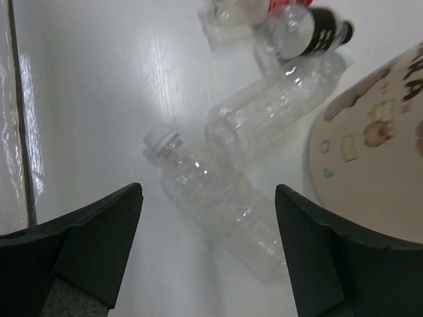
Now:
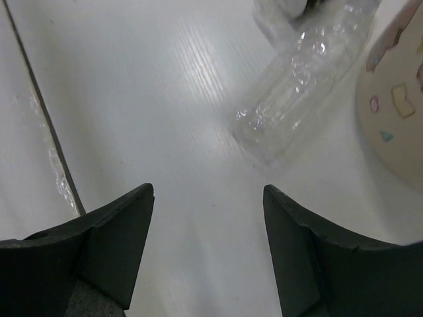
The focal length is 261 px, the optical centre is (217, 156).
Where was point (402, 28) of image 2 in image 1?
[359, 95]
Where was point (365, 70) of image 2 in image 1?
[322, 118]
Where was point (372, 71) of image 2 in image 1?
[329, 121]
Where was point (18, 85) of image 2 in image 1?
out of view
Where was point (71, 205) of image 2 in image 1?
[17, 159]
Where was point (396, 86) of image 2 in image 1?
[347, 136]
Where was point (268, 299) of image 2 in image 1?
[198, 294]
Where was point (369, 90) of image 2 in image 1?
[324, 134]
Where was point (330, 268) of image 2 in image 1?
on the gripper
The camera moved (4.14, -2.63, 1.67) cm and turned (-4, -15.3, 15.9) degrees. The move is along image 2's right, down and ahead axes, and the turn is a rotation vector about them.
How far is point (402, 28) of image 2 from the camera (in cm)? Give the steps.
Match in image 1: (359, 95)
Lens distortion: small
Without the rotation = (359, 95) rotated by (4, 15.3, -15.9) degrees = (440, 4)
Disparity in x = 440 − 402 = 38 px
Pixels from centre = 440 − 217 = 223 px
Depth = (focal length × move right − pixels from centre × move ahead) / disparity = (261 × 4.14 − 223 × 1.67) / 38 = (1080.54 − 372.41) / 38 = 708.13 / 38 = 18.6 cm
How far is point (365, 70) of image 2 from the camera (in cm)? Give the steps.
Match in image 1: (322, 118)
Lens distortion: small
Without the rotation = (322, 118) rotated by (4, 15.3, -15.9) degrees = (396, 49)
Disparity in x = 396 − 365 = 31 px
Pixels from centre = 396 − 217 = 179 px
Depth = (focal length × move right − pixels from centre × move ahead) / disparity = (261 × 4.14 − 179 × 1.67) / 31 = (1080.54 − 298.93) / 31 = 781.61 / 31 = 25.2 cm
